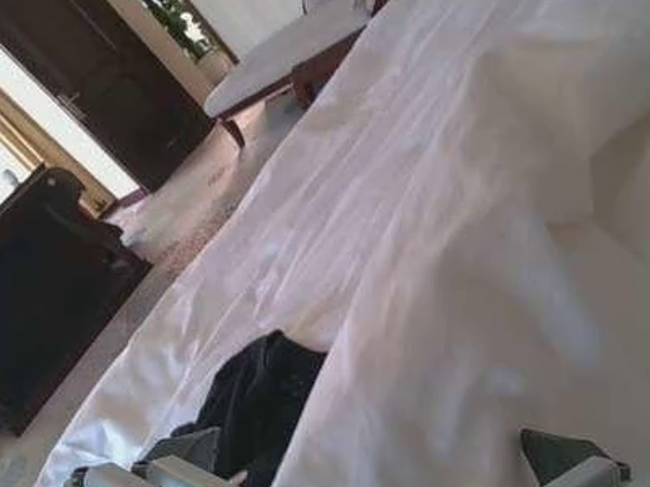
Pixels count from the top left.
the point at x=26, y=275 or the point at x=285, y=39 farther away - the point at x=285, y=39
the point at x=13, y=331 distance from viewpoint - 10.5 feet
the point at x=95, y=111 camera range - 16.4 feet
the point at x=618, y=5 distance from viewpoint - 1.1 feet
the point at x=550, y=299 distance from lens - 0.7 feet
lens-to-point at x=59, y=226 distance - 11.3 feet
line length the point at x=59, y=226 to the point at x=285, y=39 - 5.7 feet
